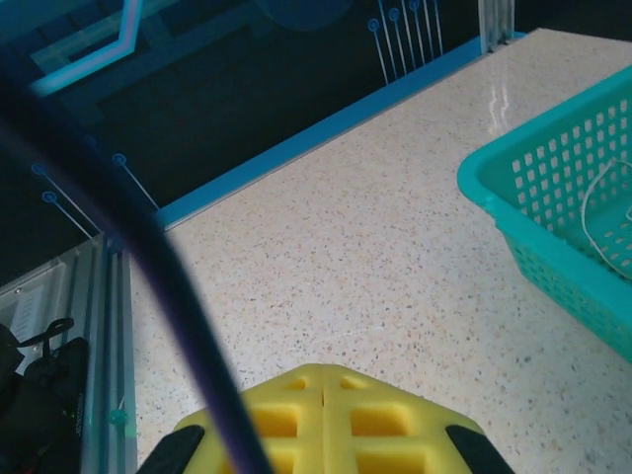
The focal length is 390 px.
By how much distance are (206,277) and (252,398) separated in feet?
1.262

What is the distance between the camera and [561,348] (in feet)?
0.865

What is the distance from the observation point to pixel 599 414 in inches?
9.10

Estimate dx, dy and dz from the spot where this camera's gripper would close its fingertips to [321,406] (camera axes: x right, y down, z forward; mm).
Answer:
(-1, -5, -23)

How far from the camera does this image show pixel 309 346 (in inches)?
13.08

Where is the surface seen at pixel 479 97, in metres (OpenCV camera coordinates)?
(0.217, -0.192, 0.514)

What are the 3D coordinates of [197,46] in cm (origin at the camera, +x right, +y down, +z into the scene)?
(-15.9, -25.8, 51.0)

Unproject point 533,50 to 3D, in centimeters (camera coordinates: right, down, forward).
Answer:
(31.2, -27.4, 55.1)

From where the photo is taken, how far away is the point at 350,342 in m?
0.322

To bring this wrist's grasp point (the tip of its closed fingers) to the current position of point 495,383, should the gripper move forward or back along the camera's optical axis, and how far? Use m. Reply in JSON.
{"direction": "forward", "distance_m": 0.169}

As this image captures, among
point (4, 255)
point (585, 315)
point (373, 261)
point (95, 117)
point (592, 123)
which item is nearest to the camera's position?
point (585, 315)

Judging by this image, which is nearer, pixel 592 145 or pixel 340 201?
pixel 592 145

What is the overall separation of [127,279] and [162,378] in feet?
0.593

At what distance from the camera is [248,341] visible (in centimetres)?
35.7

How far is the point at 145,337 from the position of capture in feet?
1.329

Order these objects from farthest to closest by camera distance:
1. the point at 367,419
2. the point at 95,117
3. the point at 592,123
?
the point at 95,117
the point at 592,123
the point at 367,419

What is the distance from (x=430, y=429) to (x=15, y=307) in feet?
2.112

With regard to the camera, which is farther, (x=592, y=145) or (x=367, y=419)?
(x=592, y=145)

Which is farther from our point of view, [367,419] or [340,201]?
[340,201]

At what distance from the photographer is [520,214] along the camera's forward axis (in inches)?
8.69

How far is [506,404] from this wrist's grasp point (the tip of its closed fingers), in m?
0.212

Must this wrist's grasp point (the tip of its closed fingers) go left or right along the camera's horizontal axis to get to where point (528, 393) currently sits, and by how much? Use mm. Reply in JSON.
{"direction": "right", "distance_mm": 137}

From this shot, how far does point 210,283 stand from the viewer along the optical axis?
0.430 meters

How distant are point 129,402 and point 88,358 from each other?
90 millimetres

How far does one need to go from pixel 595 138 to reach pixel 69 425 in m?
0.500

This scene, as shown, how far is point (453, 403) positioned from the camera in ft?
0.861

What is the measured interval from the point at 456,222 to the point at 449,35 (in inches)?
16.99
